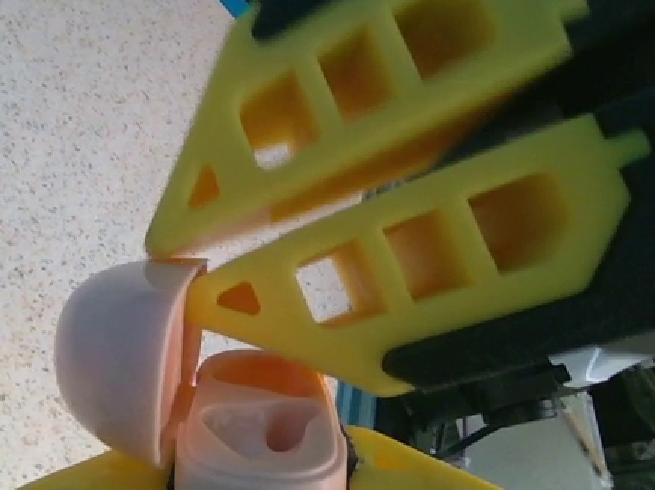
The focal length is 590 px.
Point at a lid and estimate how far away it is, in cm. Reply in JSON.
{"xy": [126, 346], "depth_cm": 7.0}
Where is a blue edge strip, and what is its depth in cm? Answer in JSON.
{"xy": [355, 406], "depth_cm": 46.0}
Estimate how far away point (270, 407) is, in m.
0.08
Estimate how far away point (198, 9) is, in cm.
53.9
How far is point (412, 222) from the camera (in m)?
0.08
